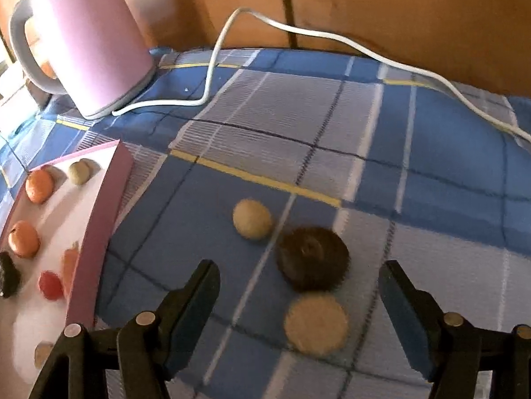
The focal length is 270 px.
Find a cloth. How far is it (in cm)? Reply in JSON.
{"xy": [354, 146], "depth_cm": 23.2}
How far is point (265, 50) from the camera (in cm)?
34.7
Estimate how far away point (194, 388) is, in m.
0.126
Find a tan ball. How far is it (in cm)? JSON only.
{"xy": [251, 217], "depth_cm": 17.7}
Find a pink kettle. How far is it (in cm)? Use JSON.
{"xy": [100, 60], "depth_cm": 26.0}
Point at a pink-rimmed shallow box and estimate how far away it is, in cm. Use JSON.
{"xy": [81, 215], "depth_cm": 20.5}
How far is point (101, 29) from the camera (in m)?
0.237
